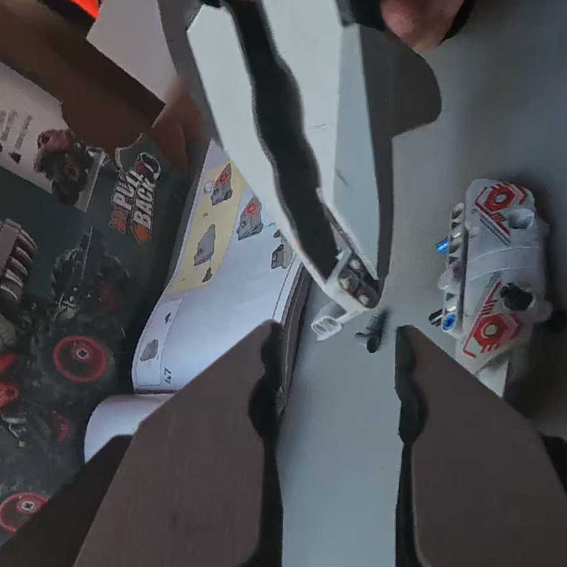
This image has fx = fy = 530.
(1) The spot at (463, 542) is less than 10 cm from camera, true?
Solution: Yes
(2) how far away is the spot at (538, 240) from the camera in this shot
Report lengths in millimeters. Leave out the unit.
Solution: 167
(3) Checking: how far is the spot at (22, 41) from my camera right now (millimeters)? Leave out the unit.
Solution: 419
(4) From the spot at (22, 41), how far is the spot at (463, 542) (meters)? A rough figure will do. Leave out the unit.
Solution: 0.44
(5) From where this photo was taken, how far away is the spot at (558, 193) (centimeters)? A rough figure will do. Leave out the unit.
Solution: 18
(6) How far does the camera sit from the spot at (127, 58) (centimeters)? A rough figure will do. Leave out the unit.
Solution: 63
